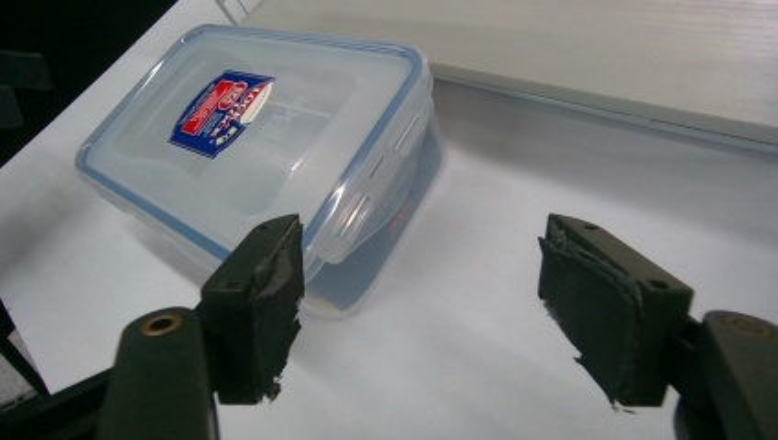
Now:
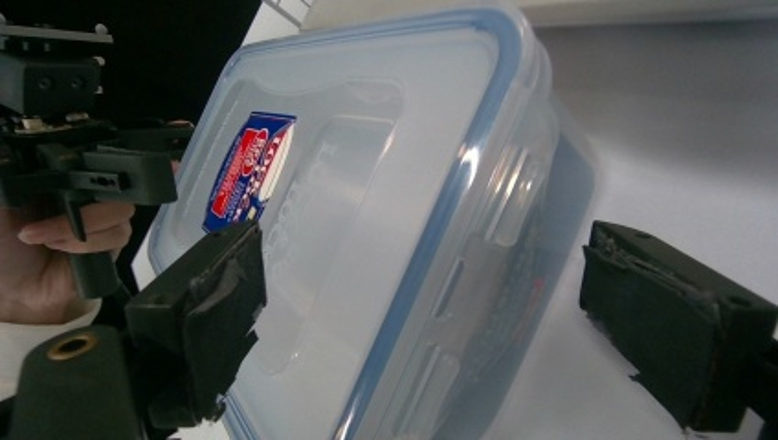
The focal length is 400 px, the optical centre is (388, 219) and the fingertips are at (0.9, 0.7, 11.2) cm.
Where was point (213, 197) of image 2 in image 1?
[183, 122]
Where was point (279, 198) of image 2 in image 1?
[261, 122]
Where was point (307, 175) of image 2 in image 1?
[285, 110]
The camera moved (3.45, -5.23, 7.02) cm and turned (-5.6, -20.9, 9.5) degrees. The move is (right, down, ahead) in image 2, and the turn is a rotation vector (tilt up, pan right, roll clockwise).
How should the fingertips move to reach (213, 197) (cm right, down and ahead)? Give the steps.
In image 1: (183, 122)
Lens distortion: small
Corrected for the turn = (183, 122) rotated by (5.6, 20.9, -9.5) degrees = (327, 114)
Shift in x = 327 - 213 = 114 px
Pixels from centre = 327 - 388 = -61 px
Depth = (focal length * move right - pixels from centre * move ahead) / shift = (400 * 3.45 - (-61) * 7.02) / 114 = (1380 - (-428.22)) / 114 = 1808.22 / 114 = 15.9 cm
Right of the camera = (x - centre x) * depth / focal length = (213 - 388) * 15.9 / 400 = -7.0 cm
Down from the camera = (y - centre y) * depth / focal length = (197 - 219) * 15.9 / 400 = -0.9 cm
Offset = (right, down, depth) - fingertips = (-7.0, -0.9, 15.9) - (0.9, 0.7, 11.2) = (-7.9, -1.6, 4.7) cm
Between the fingers? no
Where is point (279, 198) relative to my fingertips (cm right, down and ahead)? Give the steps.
In image 1: (261, 122)
Lens distortion: small
Corrected for the turn = (261, 122) rotated by (5.6, 20.9, -9.5) degrees = (392, 96)
Shift in x = 392 - 279 = 113 px
Pixels from centre = 392 - 388 = 4 px
Depth = (focal length * move right - pixels from centre * move ahead) / shift = (400 * 3.45 - 4 * 7.02) / 113 = (1380 - 28.08) / 113 = 1351.92 / 113 = 12.0 cm
Right of the camera = (x - centre x) * depth / focal length = (279 - 388) * 12.0 / 400 = -3.3 cm
Down from the camera = (y - centre y) * depth / focal length = (198 - 219) * 12.0 / 400 = -0.6 cm
Offset = (right, down, depth) - fingertips = (-3.3, -0.6, 12.0) - (0.9, 0.7, 11.2) = (-4.2, -1.3, 0.8) cm
Between the fingers? maybe
